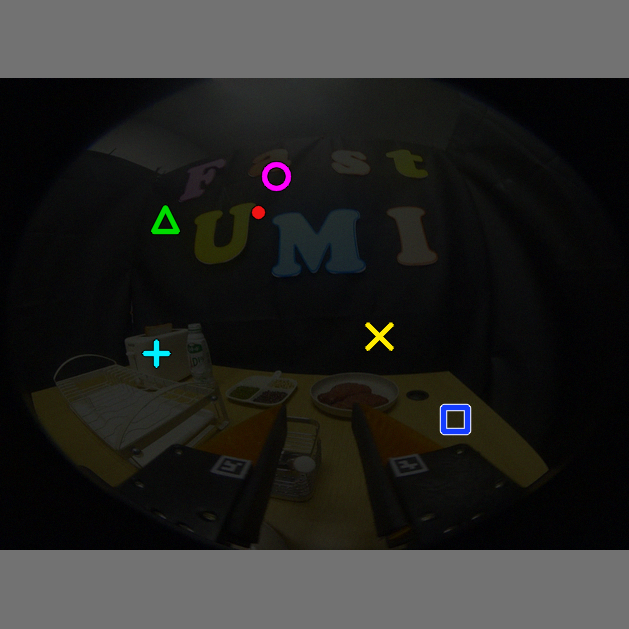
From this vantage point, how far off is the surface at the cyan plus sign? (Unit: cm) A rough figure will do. 44
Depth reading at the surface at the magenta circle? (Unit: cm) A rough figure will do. 75
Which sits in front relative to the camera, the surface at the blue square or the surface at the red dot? surface at the blue square
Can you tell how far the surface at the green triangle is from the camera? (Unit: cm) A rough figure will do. 80
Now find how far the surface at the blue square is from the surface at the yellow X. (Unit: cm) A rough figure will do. 46
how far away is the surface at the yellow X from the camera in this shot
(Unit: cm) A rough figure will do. 73
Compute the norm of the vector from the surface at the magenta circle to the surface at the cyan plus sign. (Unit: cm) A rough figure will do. 89
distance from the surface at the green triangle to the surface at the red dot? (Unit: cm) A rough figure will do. 55
